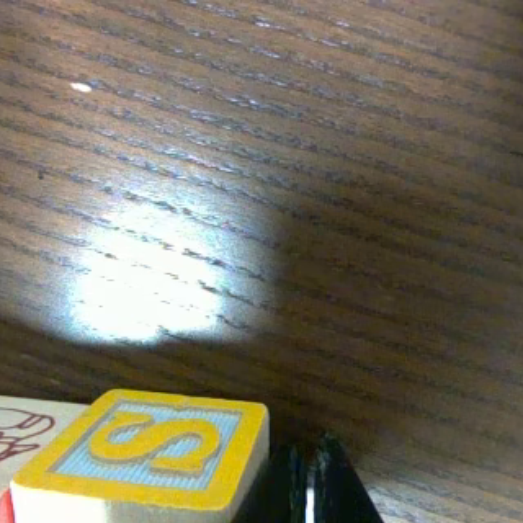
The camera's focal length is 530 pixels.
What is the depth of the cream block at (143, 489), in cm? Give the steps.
Physical span ~ 3.3 cm
Opposite edges: (12, 489), (247, 489)
Span in the image = 247 - 12 = 235 px
Depth = focal length * physical span / span in the image = 530 * 3.3 / 235 = 7.4 cm
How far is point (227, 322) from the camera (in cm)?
9.0
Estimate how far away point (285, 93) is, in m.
0.080
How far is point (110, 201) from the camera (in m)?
0.086
